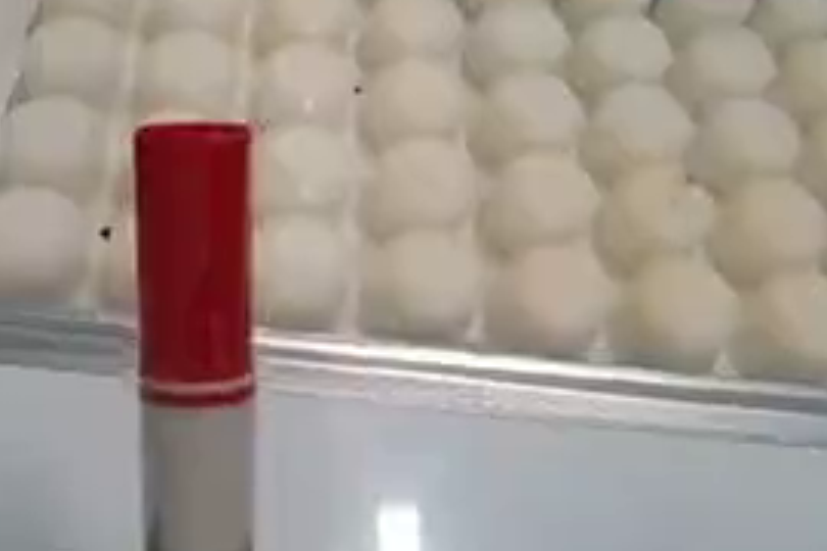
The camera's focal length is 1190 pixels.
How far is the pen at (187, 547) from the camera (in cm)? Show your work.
Actual size: about 1.2 cm
Opposite edges: (146, 548), (253, 547)
Size in the image = sqrt((253 - 146)^2 + (548 - 547)^2) = 107 px
Distance from the camera = focal length * actual size / size in the image = 1190 * 1.2 / 107 = 13.3 cm
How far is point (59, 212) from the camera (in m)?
0.279
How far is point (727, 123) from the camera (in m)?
0.328
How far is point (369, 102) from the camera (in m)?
0.321
